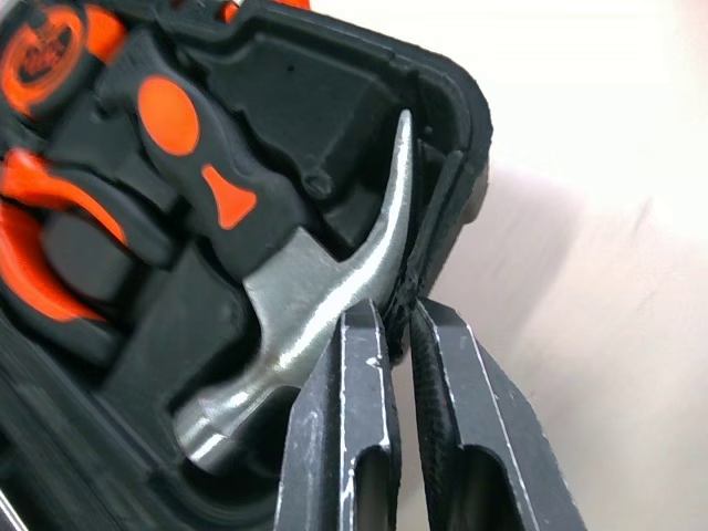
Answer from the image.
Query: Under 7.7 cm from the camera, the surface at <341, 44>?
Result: Nope.
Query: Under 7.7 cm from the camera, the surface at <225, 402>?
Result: Nope.
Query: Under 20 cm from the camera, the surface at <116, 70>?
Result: Yep.
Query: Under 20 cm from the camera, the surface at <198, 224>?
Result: Yep.
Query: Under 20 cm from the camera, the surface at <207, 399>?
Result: Yep.
